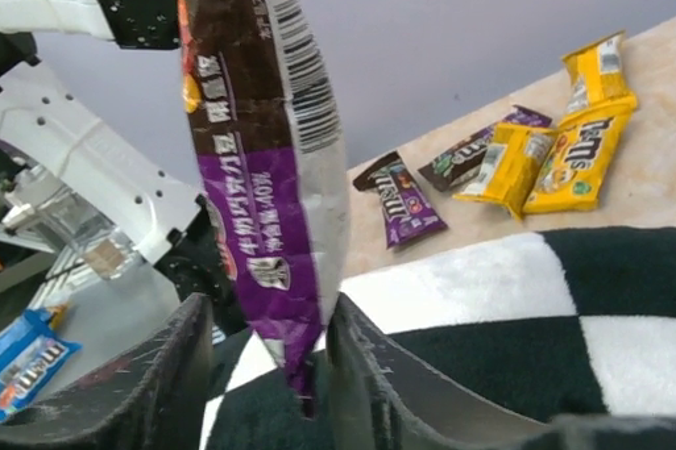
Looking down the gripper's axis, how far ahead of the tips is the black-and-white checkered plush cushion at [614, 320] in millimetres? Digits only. 31
